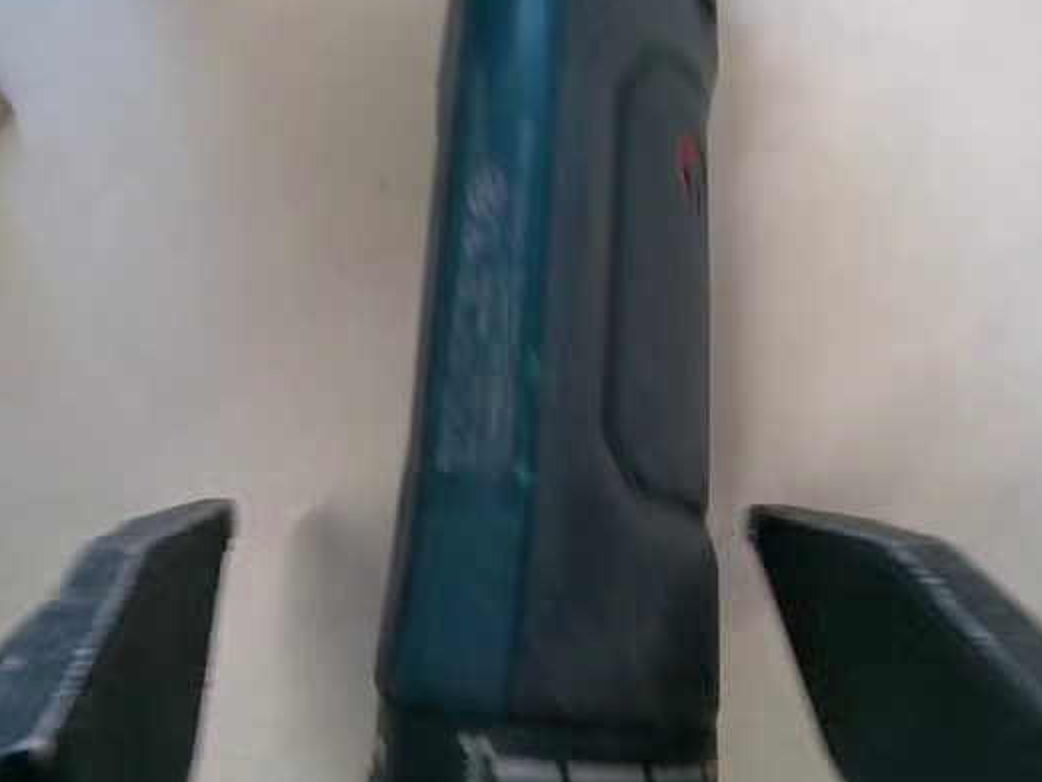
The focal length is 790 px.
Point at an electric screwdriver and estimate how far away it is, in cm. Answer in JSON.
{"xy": [549, 665], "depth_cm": 7.3}
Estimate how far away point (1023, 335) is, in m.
0.106
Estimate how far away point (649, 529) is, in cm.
8.1
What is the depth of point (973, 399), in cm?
10.4
